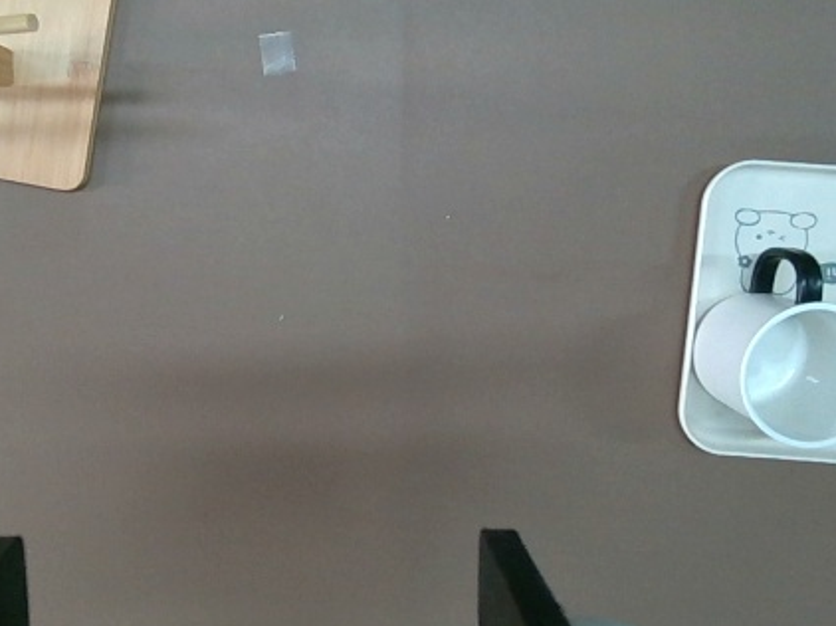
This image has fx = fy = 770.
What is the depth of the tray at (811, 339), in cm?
57.8
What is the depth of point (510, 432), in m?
0.583
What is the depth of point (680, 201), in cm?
56.4
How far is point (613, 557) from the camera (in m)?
0.588
